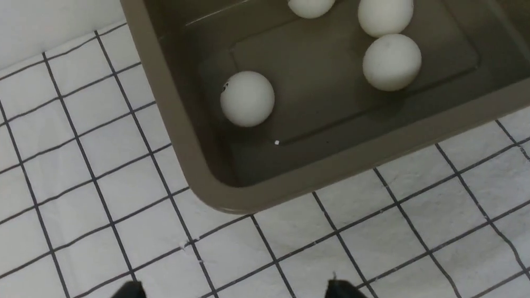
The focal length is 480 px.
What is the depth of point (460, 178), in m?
0.343
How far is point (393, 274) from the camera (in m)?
0.326
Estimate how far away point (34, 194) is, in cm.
36.9
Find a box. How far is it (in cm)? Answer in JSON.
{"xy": [342, 125], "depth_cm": 36.4}
